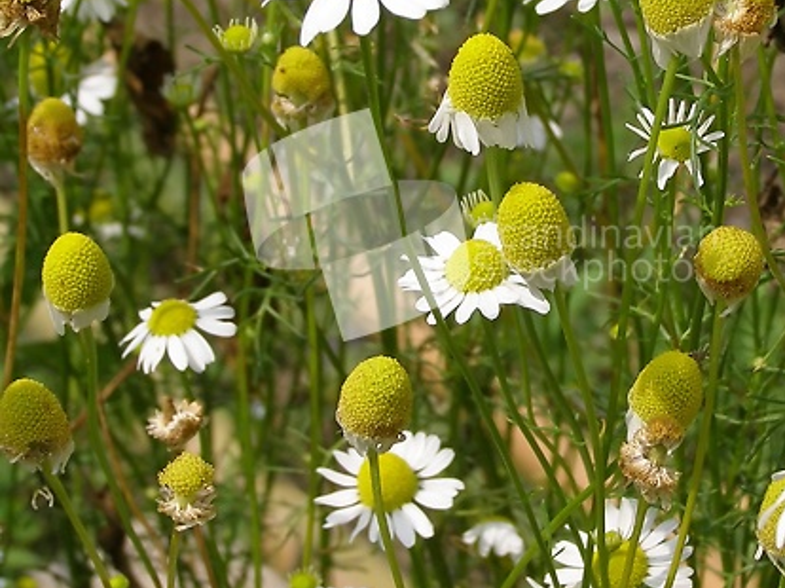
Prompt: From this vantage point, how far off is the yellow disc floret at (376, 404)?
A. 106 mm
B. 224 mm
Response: B

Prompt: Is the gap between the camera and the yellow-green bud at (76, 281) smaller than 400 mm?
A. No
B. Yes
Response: B

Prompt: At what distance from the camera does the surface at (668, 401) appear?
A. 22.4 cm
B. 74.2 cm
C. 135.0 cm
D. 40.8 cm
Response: A

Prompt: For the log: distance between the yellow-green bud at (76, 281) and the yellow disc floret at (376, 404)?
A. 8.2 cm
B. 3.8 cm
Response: B

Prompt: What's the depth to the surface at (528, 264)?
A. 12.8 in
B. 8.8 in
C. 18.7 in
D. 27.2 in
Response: B

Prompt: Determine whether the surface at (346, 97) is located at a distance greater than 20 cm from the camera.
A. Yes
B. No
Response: A

